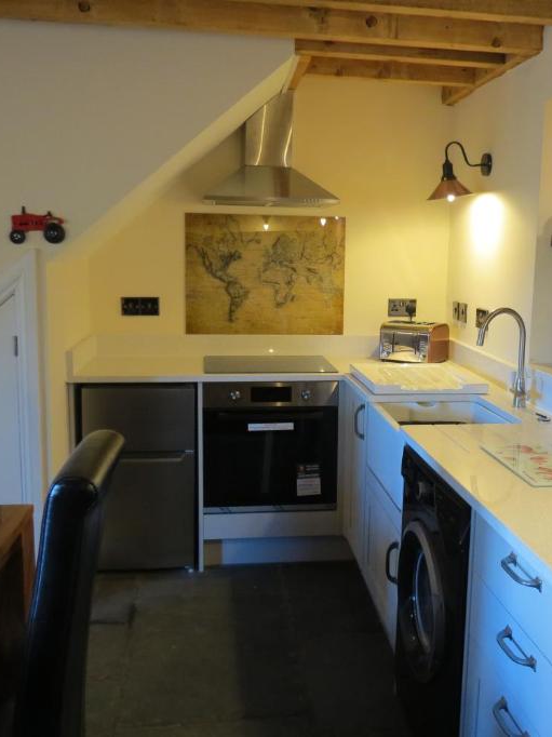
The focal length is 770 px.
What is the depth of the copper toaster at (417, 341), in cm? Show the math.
Edge pixels: (378, 340), (449, 343)
Actual size ≈ 35.4 cm
Size in pixels = √((449 - 378)² + (343 - 340)²) = 71 px
Distance = focal length × actual size / size in pixels = 770 × 35.4 / 71 = 383.9 cm
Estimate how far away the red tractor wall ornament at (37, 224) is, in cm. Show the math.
Edge pixels: (9, 230), (66, 230)
Actual size ≈ 20.5 cm
Size in pixels = 66 - 9 = 57 px
Distance = focal length × actual size / size in pixels = 770 × 20.5 / 57 = 276.9 cm
